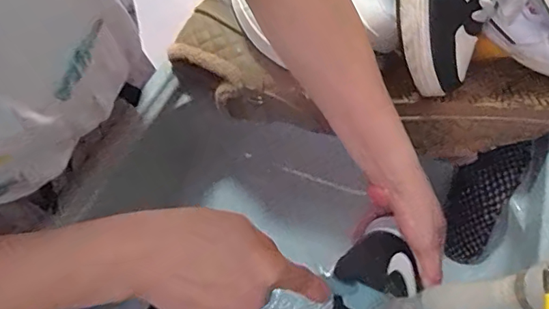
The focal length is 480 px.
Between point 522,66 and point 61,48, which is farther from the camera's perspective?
point 522,66

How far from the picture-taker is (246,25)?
1.701 feet

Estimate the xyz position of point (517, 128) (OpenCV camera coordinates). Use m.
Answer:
(0.258, -0.026, 0.479)

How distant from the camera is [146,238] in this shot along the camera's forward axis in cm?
33.0

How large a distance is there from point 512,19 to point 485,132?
123 millimetres

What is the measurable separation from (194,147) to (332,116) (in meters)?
0.272

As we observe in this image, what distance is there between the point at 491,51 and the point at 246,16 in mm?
272

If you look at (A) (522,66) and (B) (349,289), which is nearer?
(B) (349,289)

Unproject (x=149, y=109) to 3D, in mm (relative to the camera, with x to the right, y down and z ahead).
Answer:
(-145, -56, 602)

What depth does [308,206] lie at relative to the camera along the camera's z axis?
2.168ft

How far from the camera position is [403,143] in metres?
0.424

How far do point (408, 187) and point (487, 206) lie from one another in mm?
188

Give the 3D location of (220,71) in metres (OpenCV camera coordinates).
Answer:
(-0.059, -0.096, 0.559)

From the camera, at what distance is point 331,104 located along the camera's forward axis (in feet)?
1.392

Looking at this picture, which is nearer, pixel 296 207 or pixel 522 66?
pixel 522 66

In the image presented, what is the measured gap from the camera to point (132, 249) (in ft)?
1.072

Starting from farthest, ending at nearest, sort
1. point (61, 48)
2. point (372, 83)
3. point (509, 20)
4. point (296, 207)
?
point (296, 207) → point (509, 20) → point (372, 83) → point (61, 48)

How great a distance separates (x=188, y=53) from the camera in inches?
22.82

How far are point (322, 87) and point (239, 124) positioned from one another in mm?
264

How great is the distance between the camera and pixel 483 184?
0.556 m

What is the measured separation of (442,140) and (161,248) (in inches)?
13.12

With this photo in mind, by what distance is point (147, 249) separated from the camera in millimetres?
328

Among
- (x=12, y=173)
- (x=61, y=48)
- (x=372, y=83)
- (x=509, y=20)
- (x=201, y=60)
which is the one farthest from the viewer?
(x=201, y=60)
